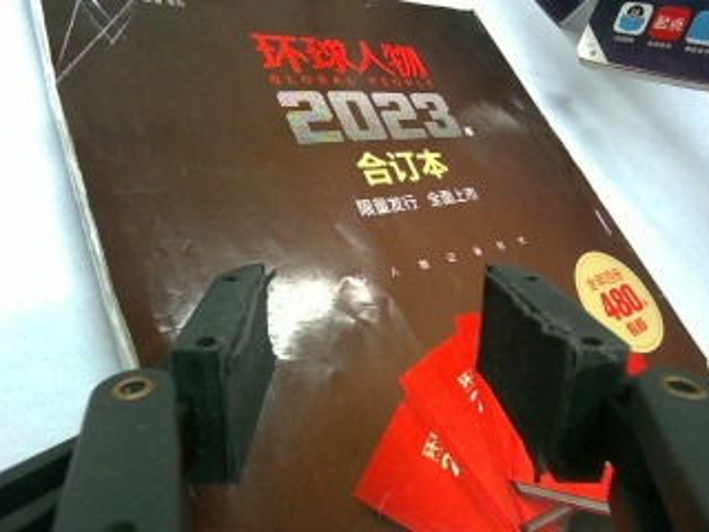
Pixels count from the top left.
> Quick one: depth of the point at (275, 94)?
16.1 cm
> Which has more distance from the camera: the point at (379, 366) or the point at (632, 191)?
The point at (632, 191)
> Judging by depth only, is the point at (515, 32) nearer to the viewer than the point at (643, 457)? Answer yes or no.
No
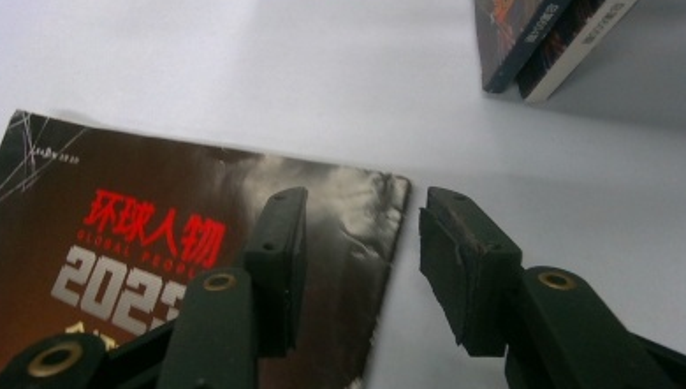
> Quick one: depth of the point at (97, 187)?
17.6 cm
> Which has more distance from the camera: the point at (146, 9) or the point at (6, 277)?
The point at (146, 9)
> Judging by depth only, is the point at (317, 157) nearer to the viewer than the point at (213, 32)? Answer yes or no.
Yes
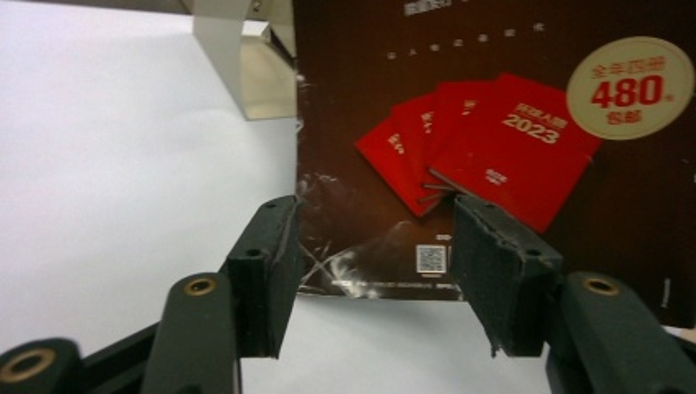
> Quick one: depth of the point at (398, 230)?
20.6 cm
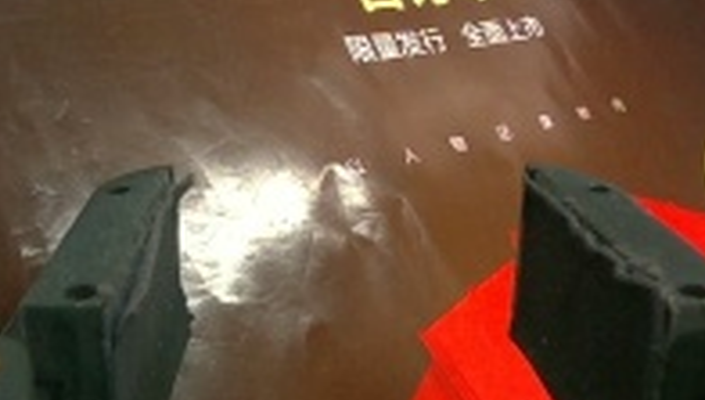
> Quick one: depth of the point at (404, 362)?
12.7 cm
